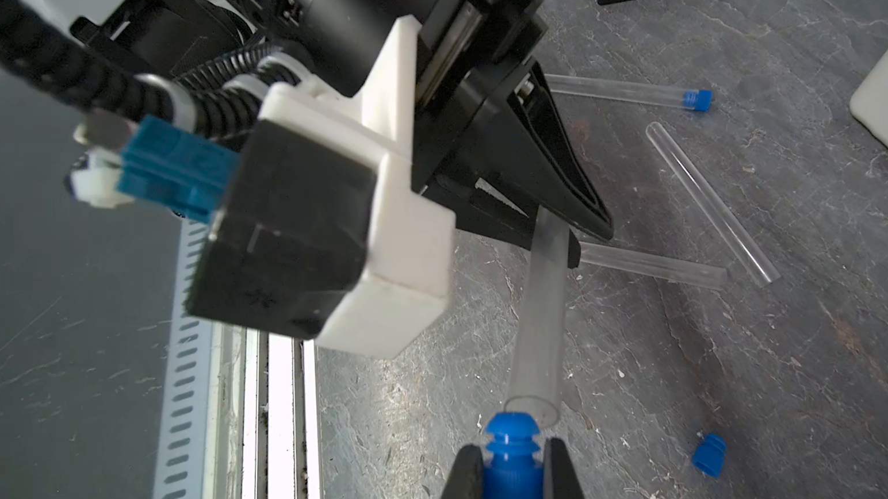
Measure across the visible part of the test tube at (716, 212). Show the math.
Actual size ≈ 15.1 cm
Edge pixels: (648, 126), (771, 282)
Apparent size = √((771 - 648)² + (282 - 126)²) = 199 px
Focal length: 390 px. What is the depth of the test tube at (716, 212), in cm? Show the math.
Depth = focal length · actual size / apparent size = 390 · 15.1 / 199 = 29.6 cm
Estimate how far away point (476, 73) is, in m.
0.132
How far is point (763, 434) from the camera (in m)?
0.246
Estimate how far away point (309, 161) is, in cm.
7.9
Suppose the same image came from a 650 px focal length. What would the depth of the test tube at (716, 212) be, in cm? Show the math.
Depth = focal length · actual size / apparent size = 650 · 15.1 / 199 = 49.3 cm
